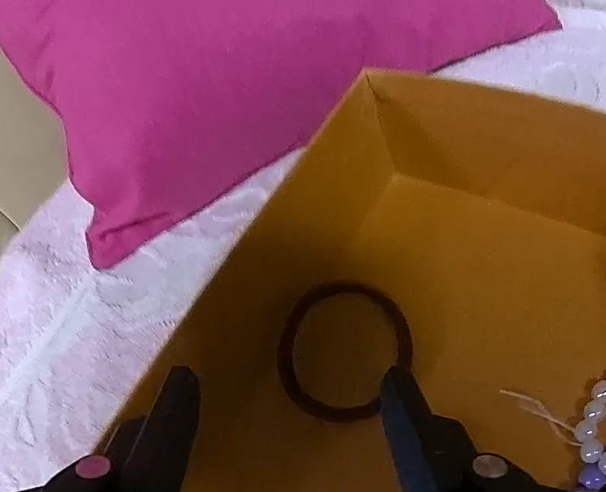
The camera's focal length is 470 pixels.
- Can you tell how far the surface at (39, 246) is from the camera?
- 26.3 centimetres
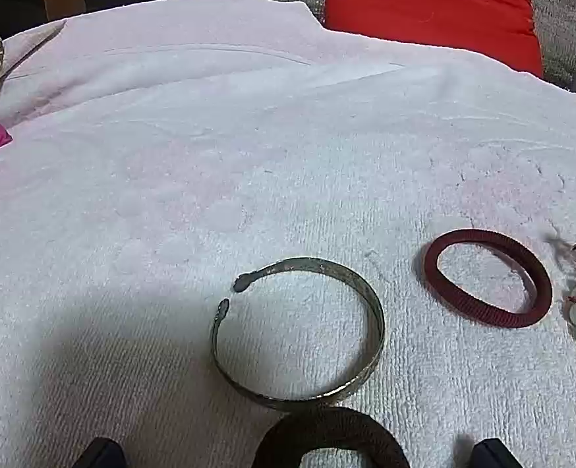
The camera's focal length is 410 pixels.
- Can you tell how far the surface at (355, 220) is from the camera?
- 17.9 centimetres
